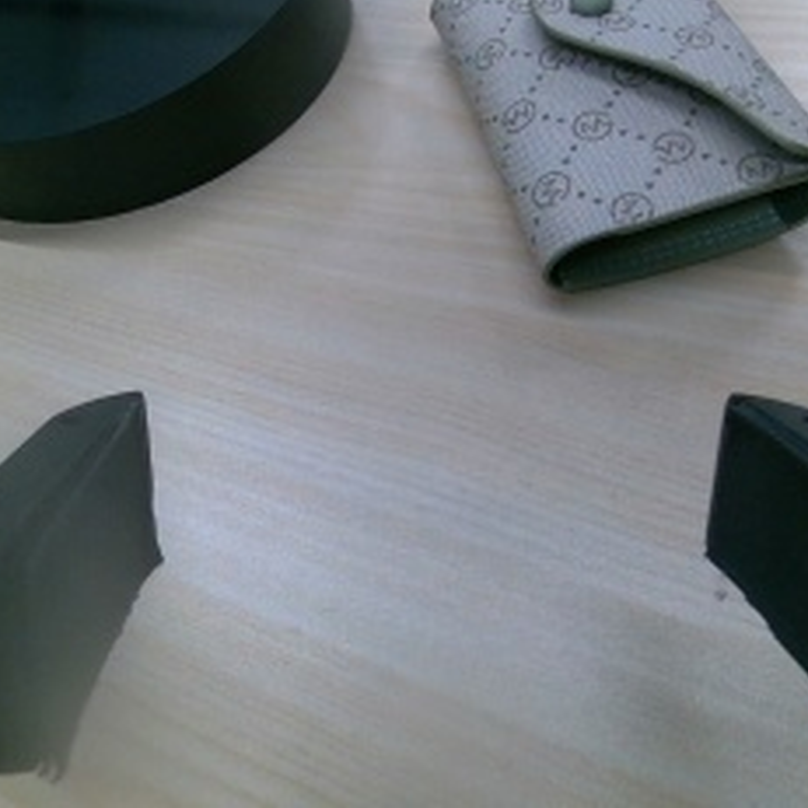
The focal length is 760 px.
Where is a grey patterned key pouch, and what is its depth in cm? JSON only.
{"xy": [669, 162], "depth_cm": 16.0}
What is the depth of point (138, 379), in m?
0.181
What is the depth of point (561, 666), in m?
0.133
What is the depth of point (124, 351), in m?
0.186
